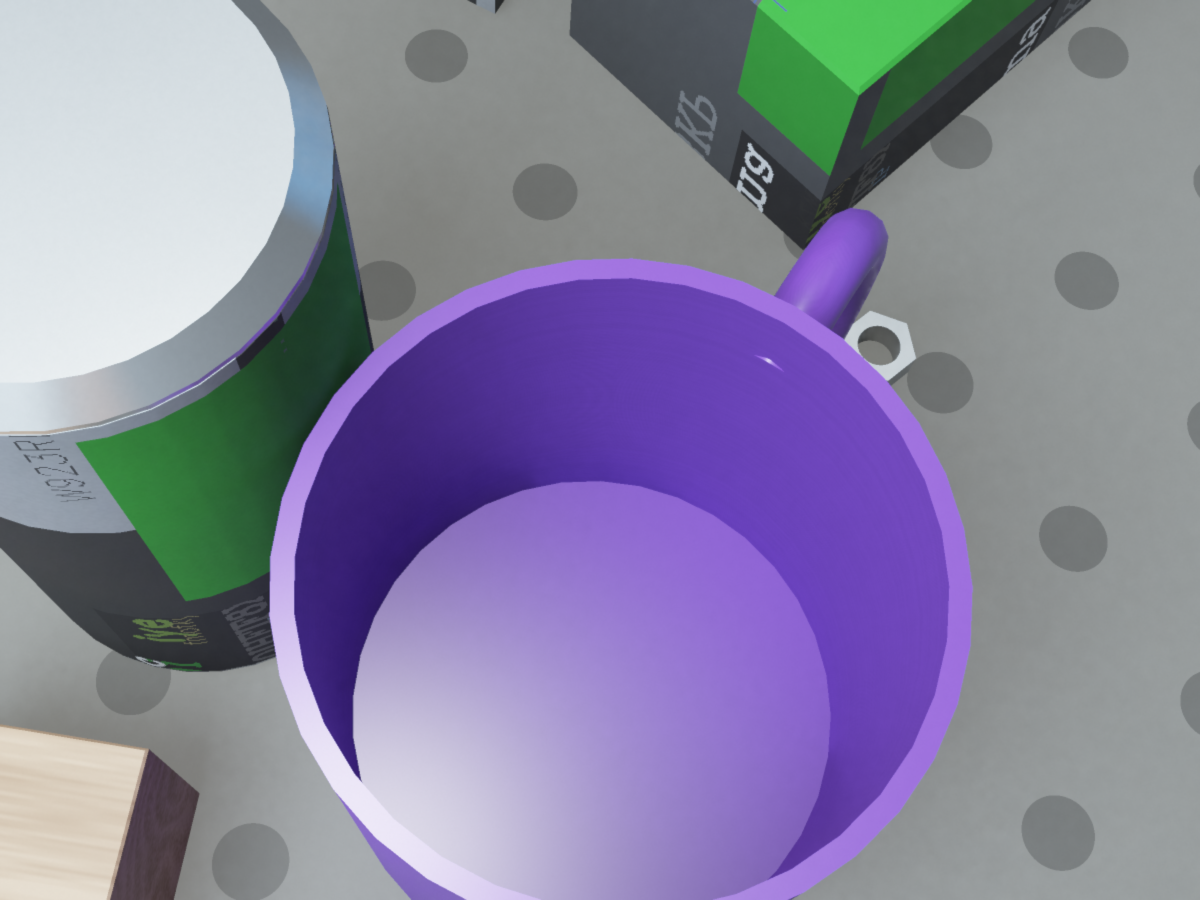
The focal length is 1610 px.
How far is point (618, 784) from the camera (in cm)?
27.7
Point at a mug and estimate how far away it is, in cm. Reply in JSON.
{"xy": [624, 585], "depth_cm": 29.0}
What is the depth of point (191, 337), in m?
0.17
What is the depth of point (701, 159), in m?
0.33
